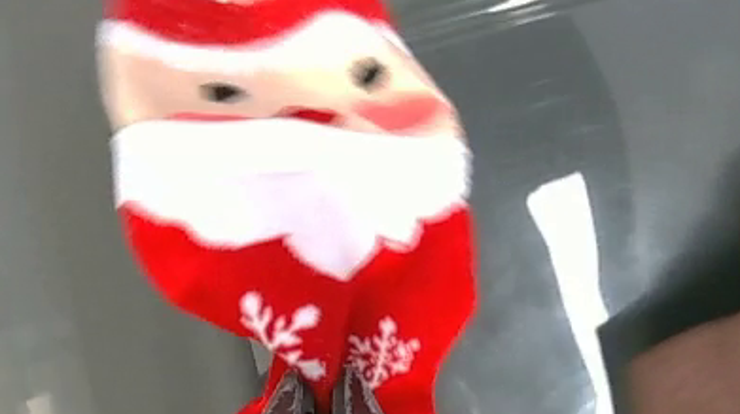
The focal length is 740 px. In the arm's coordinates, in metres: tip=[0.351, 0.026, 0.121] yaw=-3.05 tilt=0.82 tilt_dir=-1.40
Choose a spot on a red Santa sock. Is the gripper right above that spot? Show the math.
Red Santa sock: at (292, 157)
Spot straight below the gripper: (356, 324)
Error right in the image ≈ -0.003 m
Error up in the image ≈ 0.042 m
Image right, in the arm's axes = (cos(yaw), sin(yaw)) = (cos(-3.05), sin(-3.05)) = (-0.996, -0.091)
Image up, in the arm's axes = (-sin(yaw), cos(yaw)) = (0.091, -0.996)
Move = error right × image right + error up × image up = -0.003 × (-0.996, -0.091) + 0.042 × (0.091, -0.996) = (0.007, -0.042) m
New position = tip + move = (0.351, 0.026) + (0.007, -0.042) = (0.358, -0.016) m
Length of the move = √(0.007² + (-0.042)²) = 0.043 m
Lined up (within 0.02 m)? 0.043 ≥ 0.02, so no
